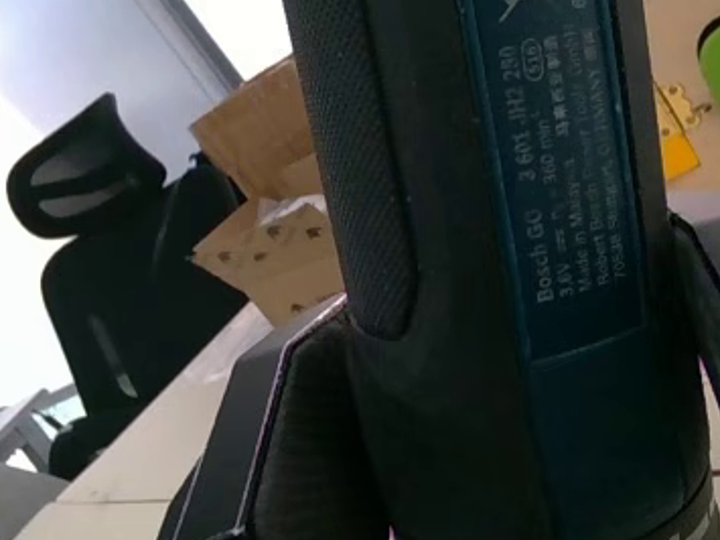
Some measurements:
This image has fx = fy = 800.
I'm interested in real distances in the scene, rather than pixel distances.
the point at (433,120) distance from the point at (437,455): 0.031m
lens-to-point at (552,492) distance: 0.071m
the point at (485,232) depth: 0.064m
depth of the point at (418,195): 0.065m
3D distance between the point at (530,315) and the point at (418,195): 0.014m
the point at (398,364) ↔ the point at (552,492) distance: 0.018m
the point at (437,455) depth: 0.073m
